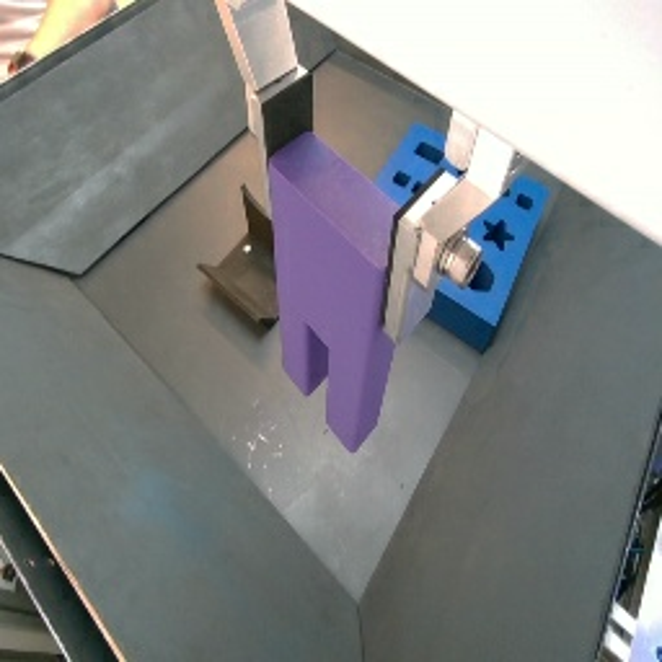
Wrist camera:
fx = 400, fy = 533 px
the depth at the board at (484, 306) (m)?
Answer:
0.514 m
Distance from camera to the point at (590, 453): does it exceed 0.5 m?
Answer:
no
What is the depth value of the point at (60, 84) (m)?
Answer:
0.598 m
What is the direct line distance between the board at (484, 306) and the point at (306, 200) (m)?
Answer:
0.441 m
Estimate depth: the point at (21, 319). [m]
Answer:
0.475 m
Checking: how far is the point at (306, 200) from my camera right now (m)?
Answer:
0.127 m
am i right that the point at (384, 202) is further from camera than the point at (76, 438)
Answer:
no
Find the distance between the point at (608, 603) and the camera. [m]
Answer:
0.265 m
